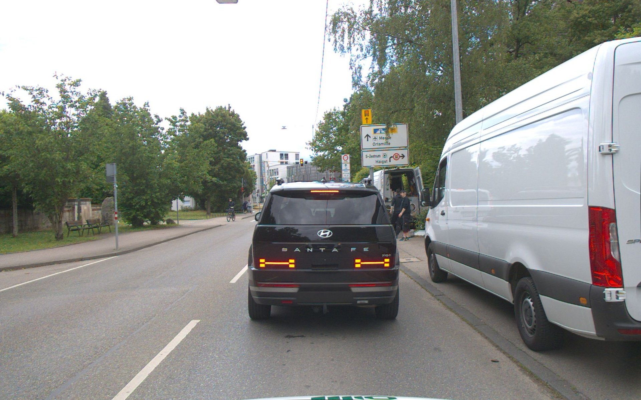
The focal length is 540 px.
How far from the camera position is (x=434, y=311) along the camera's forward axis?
7.29m

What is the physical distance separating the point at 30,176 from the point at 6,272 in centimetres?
844

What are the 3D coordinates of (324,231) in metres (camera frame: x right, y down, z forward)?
(-0.02, 0.36, 5.89)

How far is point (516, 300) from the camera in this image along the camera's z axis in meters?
5.81

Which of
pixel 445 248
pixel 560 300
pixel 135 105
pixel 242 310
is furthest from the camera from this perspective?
pixel 135 105

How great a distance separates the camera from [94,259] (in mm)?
16938

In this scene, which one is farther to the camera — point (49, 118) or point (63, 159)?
point (63, 159)

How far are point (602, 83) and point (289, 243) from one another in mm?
3407

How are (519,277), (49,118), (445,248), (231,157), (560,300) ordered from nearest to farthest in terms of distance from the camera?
(560,300) → (519,277) → (445,248) → (49,118) → (231,157)

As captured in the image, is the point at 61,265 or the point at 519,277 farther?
the point at 61,265

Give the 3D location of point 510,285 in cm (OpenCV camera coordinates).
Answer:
(204, 93, 592)

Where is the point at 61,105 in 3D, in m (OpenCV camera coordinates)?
(-10.46, -3.45, 21.36)

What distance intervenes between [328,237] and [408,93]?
611 inches

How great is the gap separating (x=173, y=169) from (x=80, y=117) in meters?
9.83

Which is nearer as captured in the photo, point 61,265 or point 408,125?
point 61,265

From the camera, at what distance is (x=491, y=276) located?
21.5 ft

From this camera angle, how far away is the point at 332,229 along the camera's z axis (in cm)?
604

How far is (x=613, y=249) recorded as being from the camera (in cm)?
391

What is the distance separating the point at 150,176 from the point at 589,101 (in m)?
30.6

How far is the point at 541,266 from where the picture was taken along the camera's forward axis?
16.6 ft

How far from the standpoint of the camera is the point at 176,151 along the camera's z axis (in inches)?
1441

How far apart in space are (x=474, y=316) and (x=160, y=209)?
28.5 m

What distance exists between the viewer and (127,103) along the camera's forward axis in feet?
101
